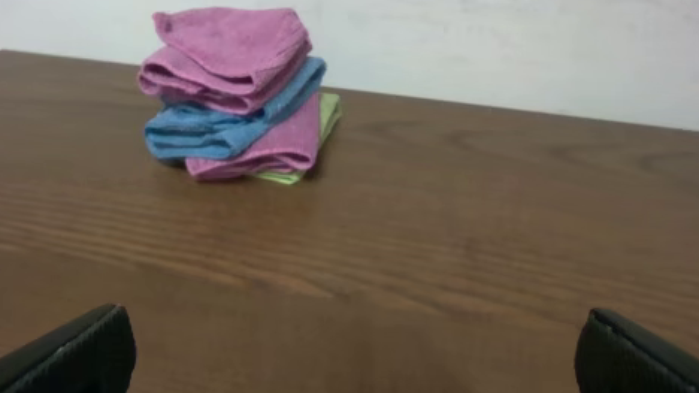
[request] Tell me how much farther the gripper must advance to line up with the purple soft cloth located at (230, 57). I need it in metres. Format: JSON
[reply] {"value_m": 0.326}
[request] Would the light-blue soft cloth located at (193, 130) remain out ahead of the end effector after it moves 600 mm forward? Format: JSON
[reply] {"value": false}
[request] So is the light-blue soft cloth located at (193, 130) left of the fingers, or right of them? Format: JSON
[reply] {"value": "left"}
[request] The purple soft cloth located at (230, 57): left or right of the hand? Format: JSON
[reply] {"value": "left"}
